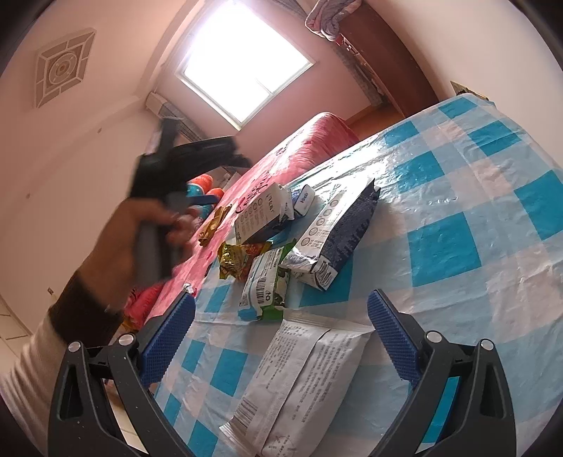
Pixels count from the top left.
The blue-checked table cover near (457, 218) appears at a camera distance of 13.6 cm.
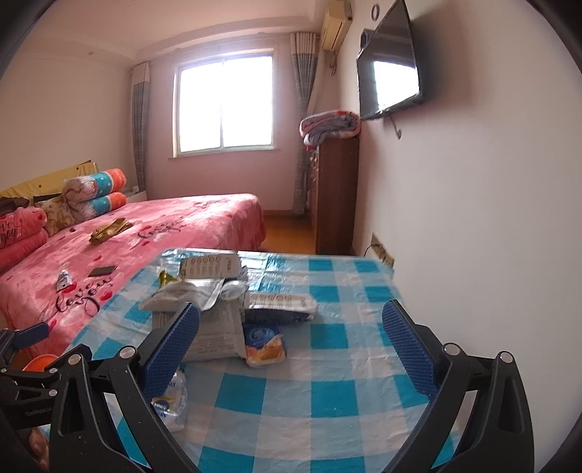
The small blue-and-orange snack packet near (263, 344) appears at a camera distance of 28.8 cm.
